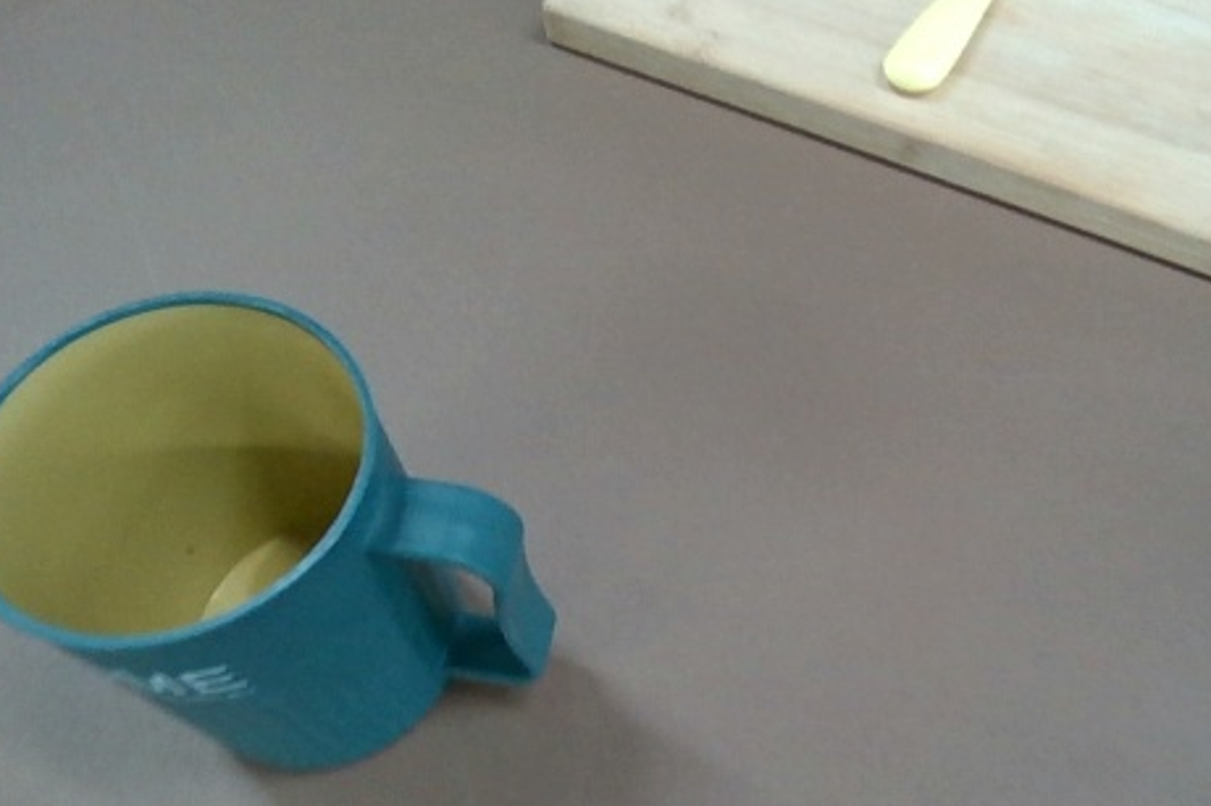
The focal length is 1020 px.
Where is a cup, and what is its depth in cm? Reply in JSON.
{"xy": [195, 544], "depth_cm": 27.0}
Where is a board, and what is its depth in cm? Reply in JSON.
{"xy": [1193, 119], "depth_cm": 35.7}
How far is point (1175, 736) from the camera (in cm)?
27.2
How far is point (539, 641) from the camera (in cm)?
25.4
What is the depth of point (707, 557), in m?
0.296
